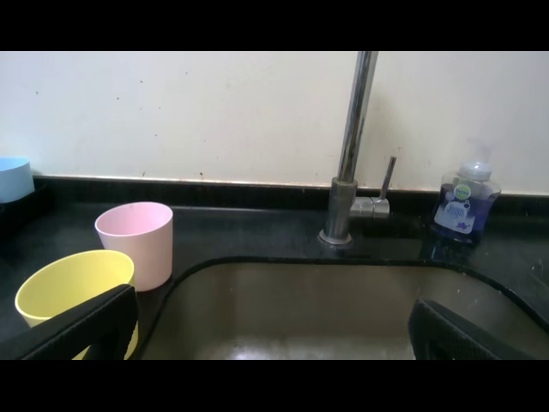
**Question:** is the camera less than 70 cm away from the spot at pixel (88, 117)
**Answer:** yes

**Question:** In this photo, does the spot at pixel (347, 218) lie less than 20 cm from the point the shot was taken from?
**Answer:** no

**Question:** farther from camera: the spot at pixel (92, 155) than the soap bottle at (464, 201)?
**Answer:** yes

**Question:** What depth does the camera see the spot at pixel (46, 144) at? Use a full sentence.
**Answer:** Along the camera's viewing axis, the spot at pixel (46, 144) is 42.2 cm out.

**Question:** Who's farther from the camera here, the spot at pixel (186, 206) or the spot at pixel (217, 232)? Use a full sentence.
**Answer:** Looking at the spot at pixel (186, 206) and the spot at pixel (217, 232), the one further back is the spot at pixel (186, 206).

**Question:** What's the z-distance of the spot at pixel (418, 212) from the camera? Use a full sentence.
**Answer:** From the look of it, the spot at pixel (418, 212) is 42.0 cm from the camera.

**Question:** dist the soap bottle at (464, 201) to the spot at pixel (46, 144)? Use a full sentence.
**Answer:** The straight-line distance between the soap bottle at (464, 201) and the spot at pixel (46, 144) is 59.6 cm.

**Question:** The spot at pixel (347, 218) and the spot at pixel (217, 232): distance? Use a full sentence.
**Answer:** A string stretched from the spot at pixel (347, 218) to the spot at pixel (217, 232) would measure 17.2 cm.

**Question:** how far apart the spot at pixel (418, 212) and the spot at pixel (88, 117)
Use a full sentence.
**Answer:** A string stretched from the spot at pixel (418, 212) to the spot at pixel (88, 117) would measure 51.0 cm.

